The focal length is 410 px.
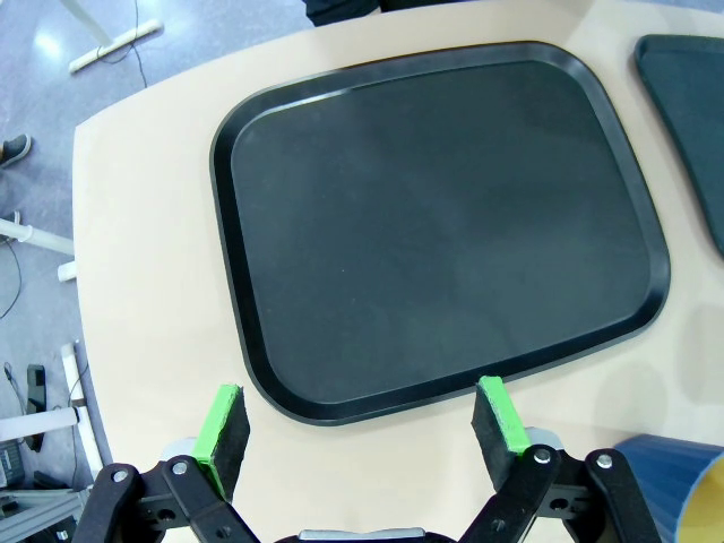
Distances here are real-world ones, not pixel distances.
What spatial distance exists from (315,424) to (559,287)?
205 millimetres

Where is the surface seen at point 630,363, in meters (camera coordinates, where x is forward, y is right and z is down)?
(0.277, 0.218, 0.068)

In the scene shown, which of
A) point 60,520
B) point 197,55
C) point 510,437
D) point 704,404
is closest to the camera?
point 510,437

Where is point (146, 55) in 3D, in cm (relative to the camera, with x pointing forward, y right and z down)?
(137.7, -90.4, -94.0)

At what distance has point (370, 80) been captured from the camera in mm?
315

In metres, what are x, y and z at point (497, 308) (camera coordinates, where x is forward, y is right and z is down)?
(0.286, 0.099, 0.021)

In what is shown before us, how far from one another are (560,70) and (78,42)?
218.3 cm

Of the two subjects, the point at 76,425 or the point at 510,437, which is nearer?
the point at 510,437

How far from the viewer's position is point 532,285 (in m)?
0.29

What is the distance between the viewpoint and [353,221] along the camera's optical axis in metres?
0.30

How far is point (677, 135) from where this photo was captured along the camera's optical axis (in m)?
0.29

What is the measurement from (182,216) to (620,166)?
37.3cm

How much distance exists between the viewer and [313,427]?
28.5 cm

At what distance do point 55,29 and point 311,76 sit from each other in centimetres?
233.9

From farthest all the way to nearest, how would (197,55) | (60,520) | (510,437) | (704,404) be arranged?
1. (197,55)
2. (60,520)
3. (704,404)
4. (510,437)

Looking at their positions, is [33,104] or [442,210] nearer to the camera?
[442,210]

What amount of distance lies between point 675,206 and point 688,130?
93 millimetres

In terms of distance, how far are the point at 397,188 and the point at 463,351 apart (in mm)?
129

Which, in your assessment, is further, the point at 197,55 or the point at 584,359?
the point at 197,55

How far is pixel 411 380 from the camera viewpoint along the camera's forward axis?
0.28 m

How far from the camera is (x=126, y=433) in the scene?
0.953 ft

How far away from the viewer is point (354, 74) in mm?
310

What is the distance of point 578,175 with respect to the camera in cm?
29.7
